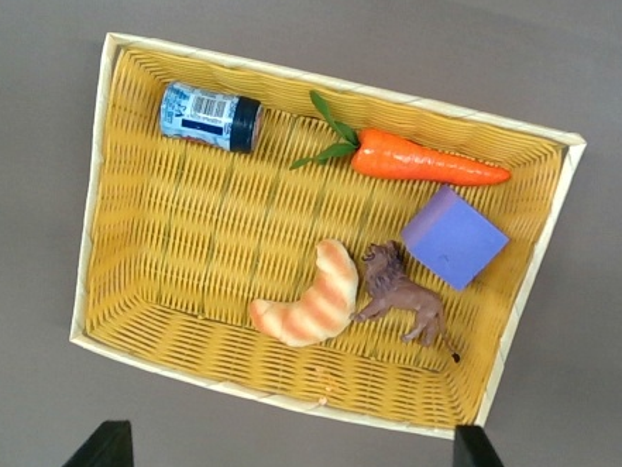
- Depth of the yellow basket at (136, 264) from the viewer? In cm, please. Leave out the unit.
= 54.2
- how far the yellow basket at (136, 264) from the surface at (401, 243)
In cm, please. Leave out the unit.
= 25.9
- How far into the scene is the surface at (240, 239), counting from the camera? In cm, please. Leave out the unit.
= 52.5
